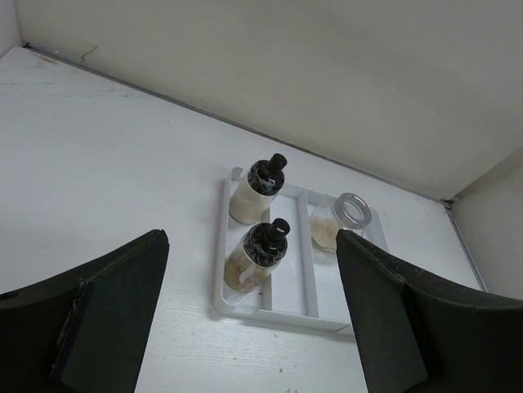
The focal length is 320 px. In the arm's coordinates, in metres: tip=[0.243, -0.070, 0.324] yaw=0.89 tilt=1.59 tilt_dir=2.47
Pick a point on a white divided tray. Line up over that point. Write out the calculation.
White divided tray: at (302, 294)
Where the gripper would land: (144, 376)
Error right in the image: about 0.225 m
Error up in the image: about 0.142 m
Image right, in the arm's axes = (cos(yaw), sin(yaw)) = (cos(0.89), sin(0.89)) = (0.629, 0.777)
Image up, in the arm's axes = (-sin(yaw), cos(yaw)) = (-0.777, 0.629)
Move = error right * image right + error up * image up = 0.225 * (0.629, 0.777) + 0.142 * (-0.777, 0.629) = (0.031, 0.264) m
New position = tip + move = (0.243, -0.070) + (0.031, 0.264) = (0.274, 0.194) m
Distance to move = sqrt(0.031^2 + 0.264^2) = 0.266 m
Lined up before moving (within 0.02 m)? 0.266 >= 0.02, so no
